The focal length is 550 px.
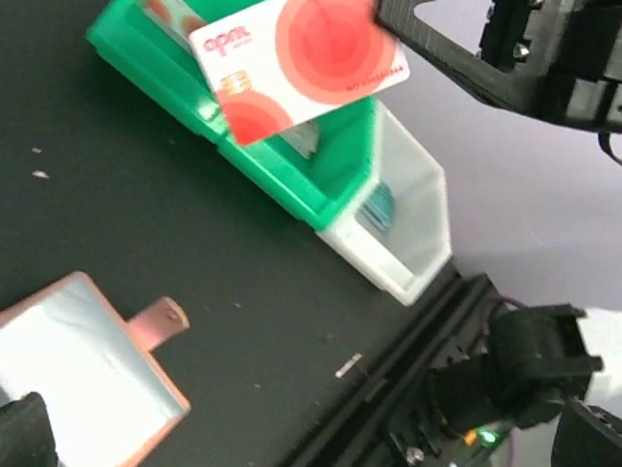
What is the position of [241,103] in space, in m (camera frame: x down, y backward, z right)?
(-0.057, -0.243, -0.031)

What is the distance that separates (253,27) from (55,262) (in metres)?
0.178

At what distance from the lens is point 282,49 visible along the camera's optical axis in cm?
23.7

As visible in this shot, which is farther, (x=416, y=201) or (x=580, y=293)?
(x=580, y=293)

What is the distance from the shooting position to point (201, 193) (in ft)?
1.405

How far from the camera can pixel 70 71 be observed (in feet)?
1.273

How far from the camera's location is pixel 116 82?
1.368 feet

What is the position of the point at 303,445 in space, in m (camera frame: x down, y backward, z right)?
(0.152, -0.389, -0.006)

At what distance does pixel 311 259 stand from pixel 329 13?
0.937 ft

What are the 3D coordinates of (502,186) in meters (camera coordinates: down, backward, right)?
(-0.065, -0.756, 0.263)

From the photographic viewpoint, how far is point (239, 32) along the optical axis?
0.233 meters

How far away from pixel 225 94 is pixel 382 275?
0.308 m

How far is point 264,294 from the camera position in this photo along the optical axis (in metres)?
0.426

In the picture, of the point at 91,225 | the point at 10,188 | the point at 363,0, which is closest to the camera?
the point at 363,0

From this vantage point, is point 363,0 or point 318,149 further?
point 318,149

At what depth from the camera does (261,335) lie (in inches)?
15.85

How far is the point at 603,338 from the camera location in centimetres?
42.8

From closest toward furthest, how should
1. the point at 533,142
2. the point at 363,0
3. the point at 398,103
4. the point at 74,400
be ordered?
the point at 363,0 → the point at 74,400 → the point at 533,142 → the point at 398,103

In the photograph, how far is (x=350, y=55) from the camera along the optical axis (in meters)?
0.239

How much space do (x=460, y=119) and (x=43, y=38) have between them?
552mm

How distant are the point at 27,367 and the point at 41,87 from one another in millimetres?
197

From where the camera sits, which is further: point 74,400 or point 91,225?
point 91,225

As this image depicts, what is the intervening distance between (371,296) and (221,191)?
0.616 feet
